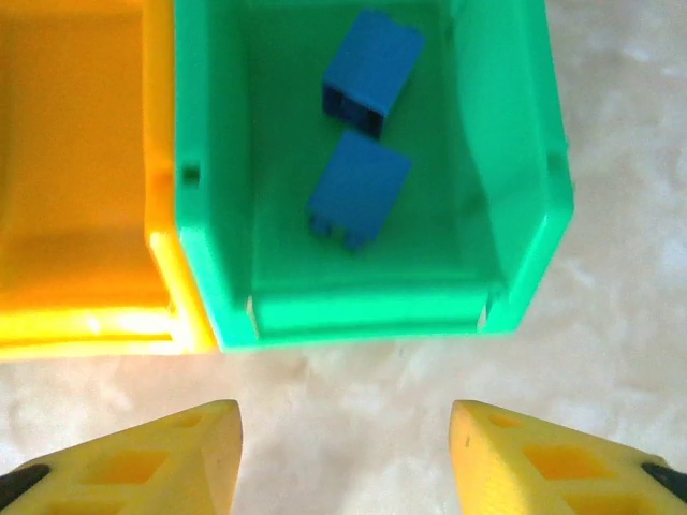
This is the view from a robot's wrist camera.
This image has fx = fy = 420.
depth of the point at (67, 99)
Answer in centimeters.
20.7 cm.
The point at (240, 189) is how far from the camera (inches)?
6.8 in.
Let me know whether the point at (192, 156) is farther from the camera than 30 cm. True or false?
False.
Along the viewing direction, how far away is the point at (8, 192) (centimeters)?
20.0 cm.
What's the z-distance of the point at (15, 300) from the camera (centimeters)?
16.2 cm.
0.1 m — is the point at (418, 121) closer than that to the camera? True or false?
False.
